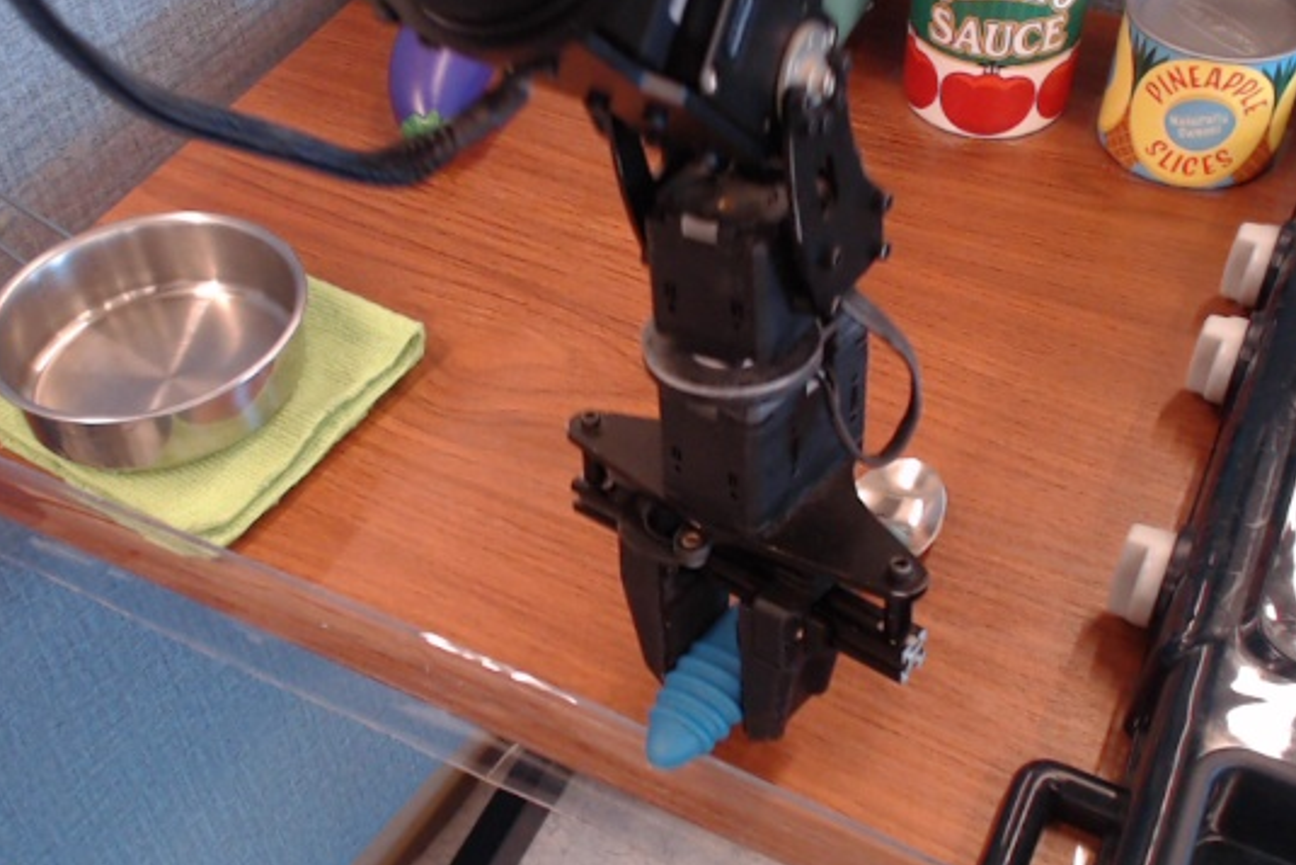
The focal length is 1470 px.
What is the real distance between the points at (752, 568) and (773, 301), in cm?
8.0
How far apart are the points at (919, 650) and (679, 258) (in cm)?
10.9
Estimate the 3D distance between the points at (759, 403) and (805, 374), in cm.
1.2
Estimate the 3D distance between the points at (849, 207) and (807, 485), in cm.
7.5
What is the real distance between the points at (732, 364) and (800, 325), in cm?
1.8
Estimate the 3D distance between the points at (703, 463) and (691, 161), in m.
0.07
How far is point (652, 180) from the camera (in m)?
0.31
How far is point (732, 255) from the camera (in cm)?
29.2
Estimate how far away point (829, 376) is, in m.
0.33
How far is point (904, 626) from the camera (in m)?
0.33
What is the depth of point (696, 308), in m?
0.31
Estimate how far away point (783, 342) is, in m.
0.31
